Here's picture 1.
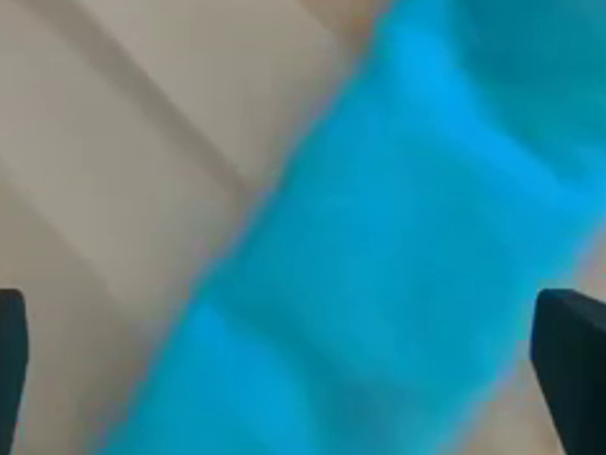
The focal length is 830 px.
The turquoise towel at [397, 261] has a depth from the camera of 20.3 centimetres.
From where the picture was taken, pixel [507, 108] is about 21.1 centimetres away.
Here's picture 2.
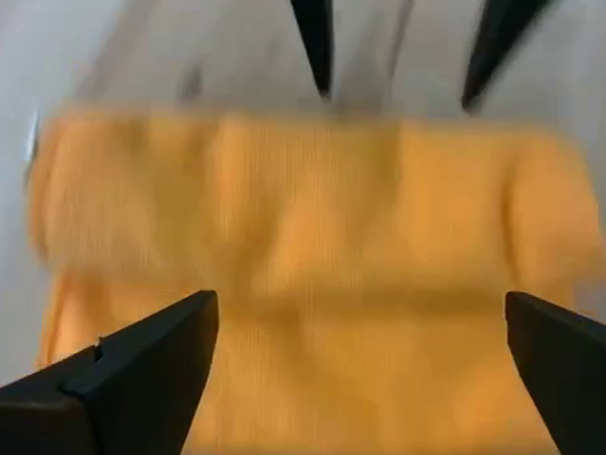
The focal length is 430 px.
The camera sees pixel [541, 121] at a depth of 19.2 centimetres.
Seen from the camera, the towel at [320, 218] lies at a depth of 14.6 centimetres.
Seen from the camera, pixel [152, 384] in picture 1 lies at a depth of 21.1 centimetres.
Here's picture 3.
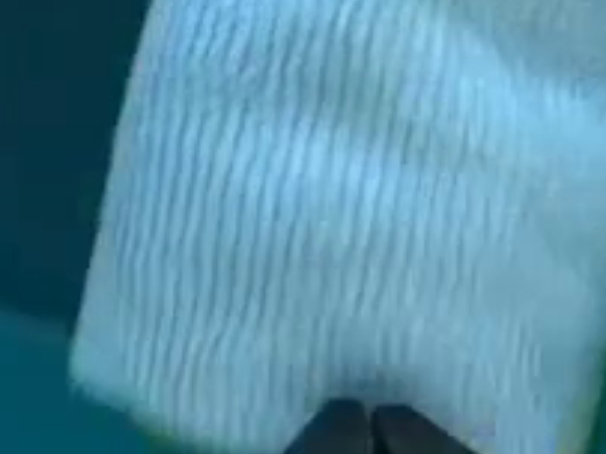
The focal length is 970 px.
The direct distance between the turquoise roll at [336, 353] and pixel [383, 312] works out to 0.8 centimetres.
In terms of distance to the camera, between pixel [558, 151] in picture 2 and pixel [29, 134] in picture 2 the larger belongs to pixel [29, 134] in picture 2.
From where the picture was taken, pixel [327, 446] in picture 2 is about 14.1 centimetres away.
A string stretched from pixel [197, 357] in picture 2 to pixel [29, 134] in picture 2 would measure 15.2 centimetres.
